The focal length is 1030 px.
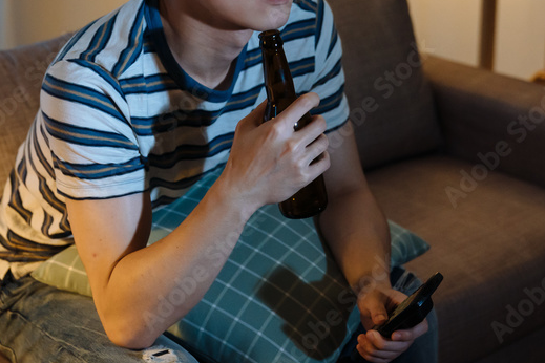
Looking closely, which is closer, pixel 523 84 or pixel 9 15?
pixel 523 84

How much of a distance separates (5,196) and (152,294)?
1.38 feet

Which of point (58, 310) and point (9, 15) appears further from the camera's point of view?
point (9, 15)

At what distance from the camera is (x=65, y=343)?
4.85 feet

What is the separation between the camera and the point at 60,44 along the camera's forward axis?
189 centimetres

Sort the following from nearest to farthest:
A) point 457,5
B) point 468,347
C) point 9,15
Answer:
1. point 468,347
2. point 9,15
3. point 457,5

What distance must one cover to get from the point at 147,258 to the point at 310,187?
0.30 metres

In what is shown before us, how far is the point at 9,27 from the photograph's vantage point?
3137mm

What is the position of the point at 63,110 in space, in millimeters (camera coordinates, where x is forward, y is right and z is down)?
(1364, -277, -94)

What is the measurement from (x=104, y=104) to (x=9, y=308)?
0.43 m

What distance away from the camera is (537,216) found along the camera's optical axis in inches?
80.4

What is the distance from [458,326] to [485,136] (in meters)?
0.63

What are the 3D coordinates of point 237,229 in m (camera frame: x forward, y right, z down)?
(1.32, -0.04, 0.06)

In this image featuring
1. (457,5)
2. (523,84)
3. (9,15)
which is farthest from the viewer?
(457,5)

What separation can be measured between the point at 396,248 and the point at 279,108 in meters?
0.35

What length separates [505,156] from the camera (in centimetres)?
225

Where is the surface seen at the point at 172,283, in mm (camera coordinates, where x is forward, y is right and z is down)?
(1318, -127, 130)

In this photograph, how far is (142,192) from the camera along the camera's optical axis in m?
1.41

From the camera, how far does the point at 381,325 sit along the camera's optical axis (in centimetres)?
144

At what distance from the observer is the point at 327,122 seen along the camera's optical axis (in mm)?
1652

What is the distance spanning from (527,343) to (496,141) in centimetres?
49

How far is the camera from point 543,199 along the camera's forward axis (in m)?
2.12

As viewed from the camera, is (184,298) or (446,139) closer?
(184,298)
